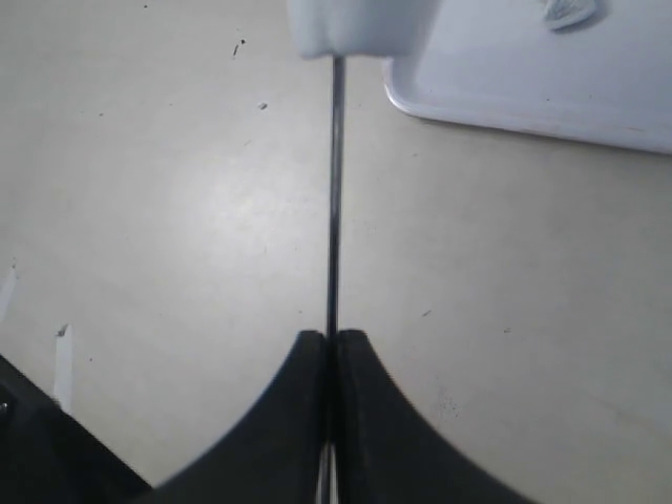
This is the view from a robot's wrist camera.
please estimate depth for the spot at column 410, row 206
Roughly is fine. 28 cm
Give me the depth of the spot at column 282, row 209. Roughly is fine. 33 cm
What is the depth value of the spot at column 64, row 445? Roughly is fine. 37 cm
